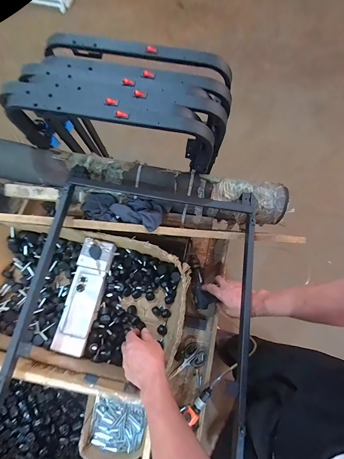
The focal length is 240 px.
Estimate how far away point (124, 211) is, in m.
0.625
